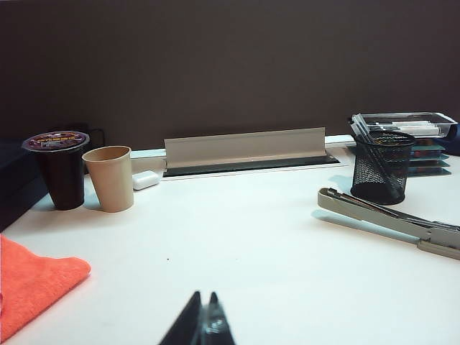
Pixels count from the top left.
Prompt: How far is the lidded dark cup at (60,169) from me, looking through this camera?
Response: Approximately 50.4 cm.

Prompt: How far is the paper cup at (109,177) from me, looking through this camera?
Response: Approximately 50.1 cm.

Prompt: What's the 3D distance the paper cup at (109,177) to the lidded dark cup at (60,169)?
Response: roughly 7.8 cm

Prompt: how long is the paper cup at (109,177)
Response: Maybe 10.8 cm.

